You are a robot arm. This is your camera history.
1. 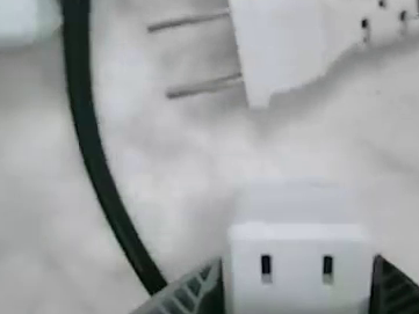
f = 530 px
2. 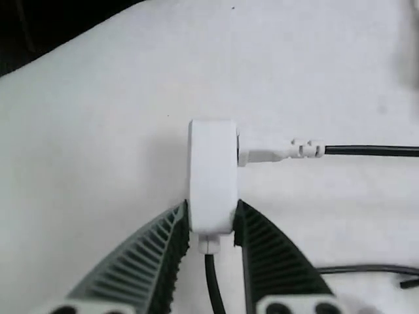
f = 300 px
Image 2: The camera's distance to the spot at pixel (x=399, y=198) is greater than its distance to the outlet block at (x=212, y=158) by 24mm.
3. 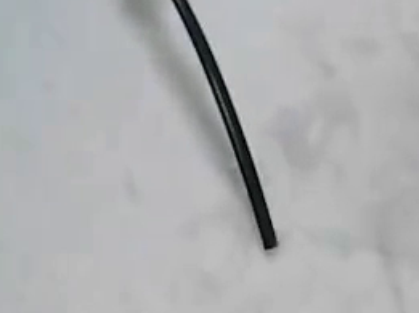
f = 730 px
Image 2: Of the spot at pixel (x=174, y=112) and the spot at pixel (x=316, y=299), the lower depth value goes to the spot at pixel (x=316, y=299).
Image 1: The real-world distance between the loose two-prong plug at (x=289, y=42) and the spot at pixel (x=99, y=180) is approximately 52mm.
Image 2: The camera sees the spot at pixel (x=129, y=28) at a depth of 184mm.
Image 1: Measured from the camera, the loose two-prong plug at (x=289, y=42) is 104mm away.
